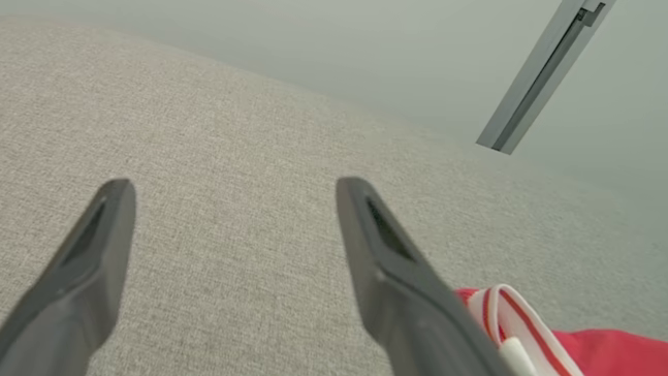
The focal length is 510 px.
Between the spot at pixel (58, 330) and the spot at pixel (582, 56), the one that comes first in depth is the spot at pixel (58, 330).
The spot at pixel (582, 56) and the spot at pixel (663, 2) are 12 centimetres apart.
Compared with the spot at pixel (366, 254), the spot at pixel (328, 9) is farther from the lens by 63 centimetres.
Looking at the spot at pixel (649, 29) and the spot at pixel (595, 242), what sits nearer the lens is the spot at pixel (595, 242).
